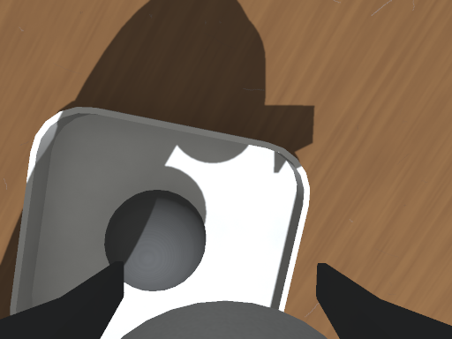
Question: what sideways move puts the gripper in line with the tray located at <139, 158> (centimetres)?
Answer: left: 6 centimetres

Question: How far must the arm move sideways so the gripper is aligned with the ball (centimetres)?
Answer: left: 4 centimetres

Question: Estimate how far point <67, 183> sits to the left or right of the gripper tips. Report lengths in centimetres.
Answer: left: 12 centimetres

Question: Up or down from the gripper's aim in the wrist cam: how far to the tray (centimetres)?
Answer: up: 5 centimetres

